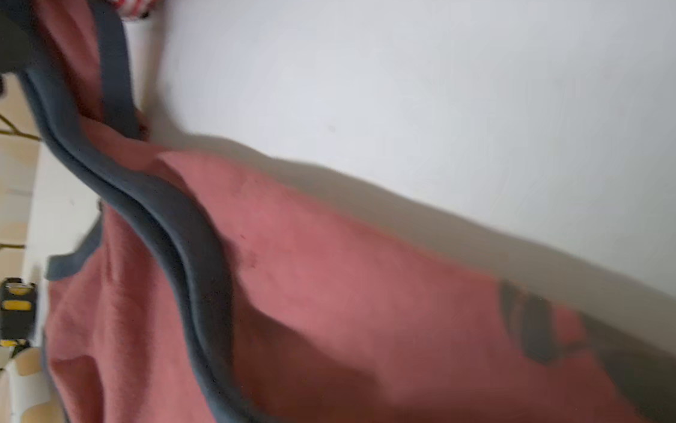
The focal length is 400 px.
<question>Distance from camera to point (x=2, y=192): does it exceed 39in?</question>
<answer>no</answer>
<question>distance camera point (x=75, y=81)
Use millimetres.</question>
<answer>194mm</answer>
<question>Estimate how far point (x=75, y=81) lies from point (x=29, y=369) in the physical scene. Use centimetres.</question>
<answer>21.5cm</answer>
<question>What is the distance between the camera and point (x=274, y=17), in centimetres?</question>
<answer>15.1cm</answer>
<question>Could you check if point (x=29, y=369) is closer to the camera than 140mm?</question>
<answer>no</answer>
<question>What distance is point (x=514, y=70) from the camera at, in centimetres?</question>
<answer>9.3cm</answer>
